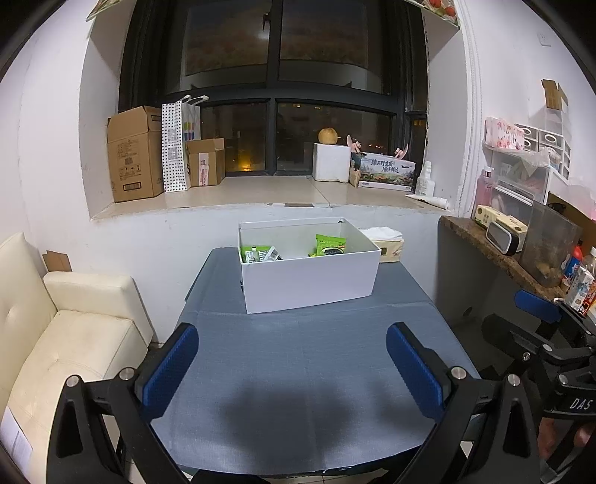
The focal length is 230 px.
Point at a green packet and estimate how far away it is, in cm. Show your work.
Pixel: (327, 246)
Endpoints: (316, 245), (345, 244)
Size in the image = √((345 − 316)² + (245 − 244)²) = 29 px
True size ≈ 7.5 cm
Depth = focal length × true size ÷ size in the image = 230 × 7.5 ÷ 29 = 59.5 cm
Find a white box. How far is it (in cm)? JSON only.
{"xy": [297, 281], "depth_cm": 42.9}
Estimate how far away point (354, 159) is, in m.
0.964
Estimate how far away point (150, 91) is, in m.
0.820
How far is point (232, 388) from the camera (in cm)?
29.7
